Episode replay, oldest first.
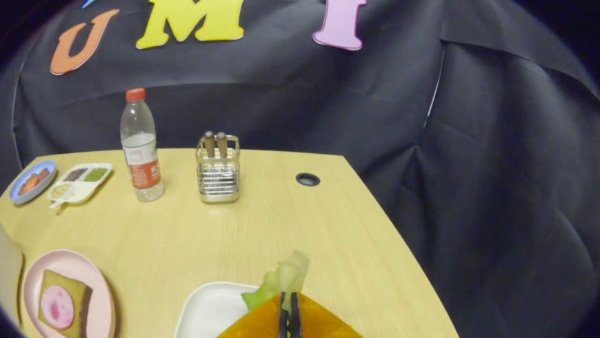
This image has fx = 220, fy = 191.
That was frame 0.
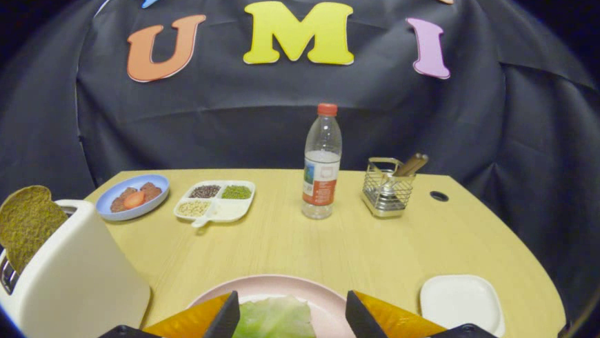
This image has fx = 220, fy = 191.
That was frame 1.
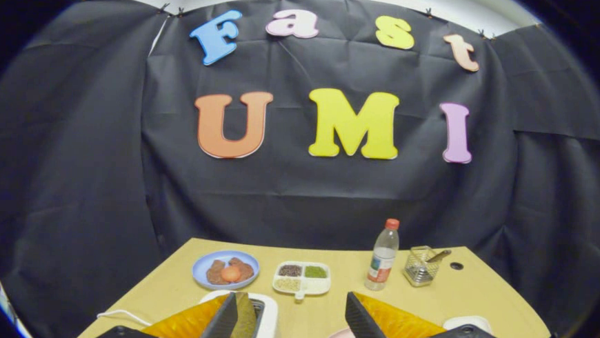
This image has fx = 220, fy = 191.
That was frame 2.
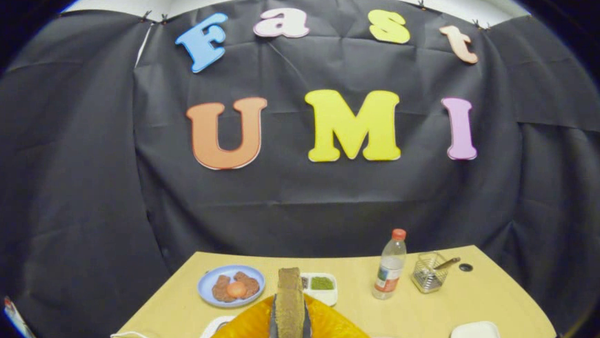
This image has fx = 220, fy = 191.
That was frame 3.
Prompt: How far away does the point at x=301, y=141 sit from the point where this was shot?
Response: 82.5 cm

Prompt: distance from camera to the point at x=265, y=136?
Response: 82.2 cm

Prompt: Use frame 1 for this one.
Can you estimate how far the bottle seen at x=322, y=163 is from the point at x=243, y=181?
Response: 23.1 cm

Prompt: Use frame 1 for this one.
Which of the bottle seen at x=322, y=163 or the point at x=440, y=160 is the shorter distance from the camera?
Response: the bottle seen at x=322, y=163

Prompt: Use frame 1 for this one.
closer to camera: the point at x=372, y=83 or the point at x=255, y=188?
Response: the point at x=255, y=188

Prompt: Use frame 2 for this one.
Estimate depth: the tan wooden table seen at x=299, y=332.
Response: 33.8 cm

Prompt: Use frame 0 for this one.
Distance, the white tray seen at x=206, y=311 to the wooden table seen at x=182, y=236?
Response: 14.8 cm

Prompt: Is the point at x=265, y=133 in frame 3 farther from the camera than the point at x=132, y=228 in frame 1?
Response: yes

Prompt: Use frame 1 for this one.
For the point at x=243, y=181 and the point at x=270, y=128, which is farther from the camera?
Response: the point at x=270, y=128

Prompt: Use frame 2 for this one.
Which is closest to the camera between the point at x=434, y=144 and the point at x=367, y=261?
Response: the point at x=367, y=261

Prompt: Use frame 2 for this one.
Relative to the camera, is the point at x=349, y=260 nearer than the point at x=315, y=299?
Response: no

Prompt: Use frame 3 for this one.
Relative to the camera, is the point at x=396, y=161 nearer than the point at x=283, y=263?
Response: no

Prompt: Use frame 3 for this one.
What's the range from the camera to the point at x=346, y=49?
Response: 77.5 cm

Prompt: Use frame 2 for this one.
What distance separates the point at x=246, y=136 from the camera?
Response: 84.8 cm

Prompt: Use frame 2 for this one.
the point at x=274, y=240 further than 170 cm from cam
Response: no

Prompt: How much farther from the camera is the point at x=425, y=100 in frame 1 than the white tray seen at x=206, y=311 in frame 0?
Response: 51.6 cm

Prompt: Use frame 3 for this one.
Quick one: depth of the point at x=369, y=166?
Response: 82.9 cm

